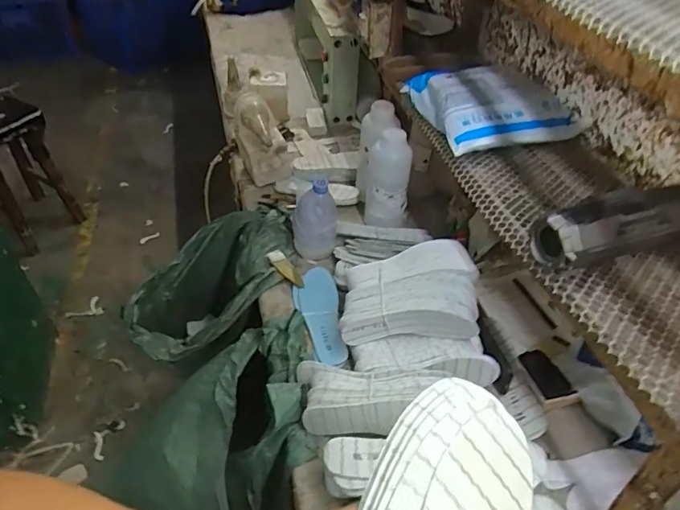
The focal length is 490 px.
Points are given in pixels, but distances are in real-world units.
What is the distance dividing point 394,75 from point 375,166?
0.206 meters

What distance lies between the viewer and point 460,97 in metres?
0.884

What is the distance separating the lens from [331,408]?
2.497 ft

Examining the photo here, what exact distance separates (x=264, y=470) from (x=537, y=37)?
0.965 metres

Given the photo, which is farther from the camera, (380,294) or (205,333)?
(205,333)

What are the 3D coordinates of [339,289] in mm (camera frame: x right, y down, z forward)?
(-1, 70, 996)

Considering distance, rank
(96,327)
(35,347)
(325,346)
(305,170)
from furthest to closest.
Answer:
(96,327), (35,347), (305,170), (325,346)

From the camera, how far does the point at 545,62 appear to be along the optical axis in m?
0.955

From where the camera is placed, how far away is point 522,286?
1.048 meters

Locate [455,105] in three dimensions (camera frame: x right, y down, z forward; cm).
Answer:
(20.3, -26.3, 85.6)

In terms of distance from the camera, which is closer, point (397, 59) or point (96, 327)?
point (397, 59)

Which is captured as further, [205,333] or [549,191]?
[205,333]

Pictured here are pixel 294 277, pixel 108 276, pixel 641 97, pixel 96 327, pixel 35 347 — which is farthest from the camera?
pixel 108 276

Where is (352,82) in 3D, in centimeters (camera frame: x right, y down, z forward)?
(3.6, -50.3, 141.4)

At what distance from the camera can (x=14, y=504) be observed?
0.330 m

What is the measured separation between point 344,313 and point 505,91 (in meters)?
0.510

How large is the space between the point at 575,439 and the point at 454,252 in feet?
1.197

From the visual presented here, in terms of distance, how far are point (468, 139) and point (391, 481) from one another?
2.037 feet

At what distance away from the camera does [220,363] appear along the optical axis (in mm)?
960

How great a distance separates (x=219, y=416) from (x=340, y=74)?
3.308ft

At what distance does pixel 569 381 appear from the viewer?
842mm

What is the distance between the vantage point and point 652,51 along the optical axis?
0.445 meters

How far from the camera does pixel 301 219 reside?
1017 millimetres
